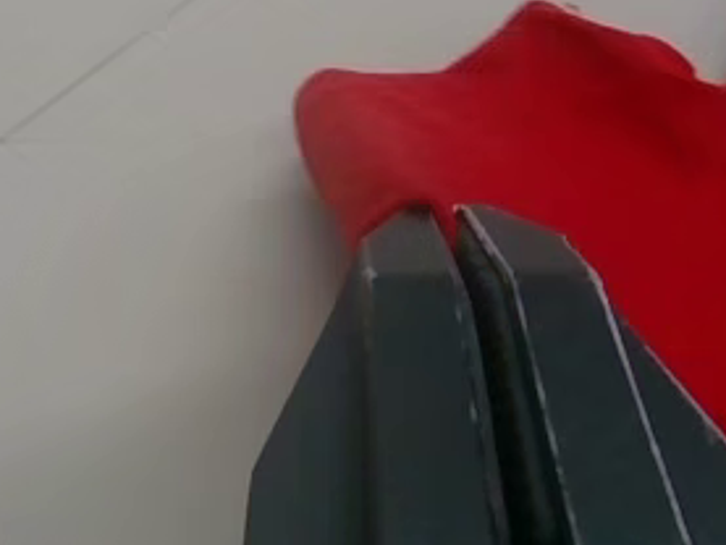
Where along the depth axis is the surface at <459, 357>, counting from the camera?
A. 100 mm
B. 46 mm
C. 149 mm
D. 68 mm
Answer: D
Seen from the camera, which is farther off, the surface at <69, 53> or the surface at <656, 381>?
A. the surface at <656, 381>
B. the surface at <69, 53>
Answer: B
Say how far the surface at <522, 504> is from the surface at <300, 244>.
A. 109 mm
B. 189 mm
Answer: A
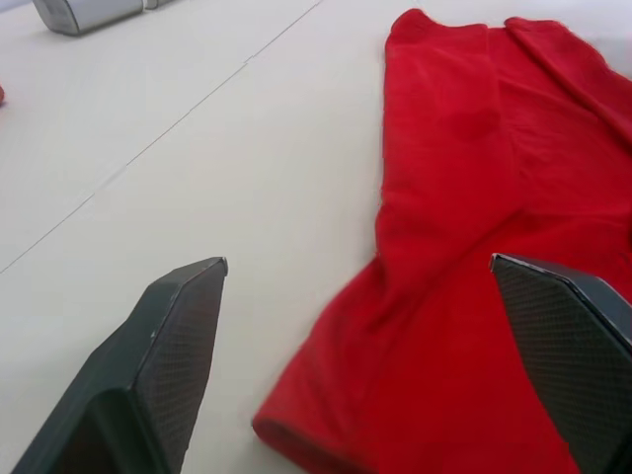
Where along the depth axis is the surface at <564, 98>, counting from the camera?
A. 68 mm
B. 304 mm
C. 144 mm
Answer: B
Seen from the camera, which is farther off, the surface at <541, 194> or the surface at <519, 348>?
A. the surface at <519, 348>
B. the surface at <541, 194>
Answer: B
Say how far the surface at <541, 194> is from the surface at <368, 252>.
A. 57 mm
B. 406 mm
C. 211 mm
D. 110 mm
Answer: D
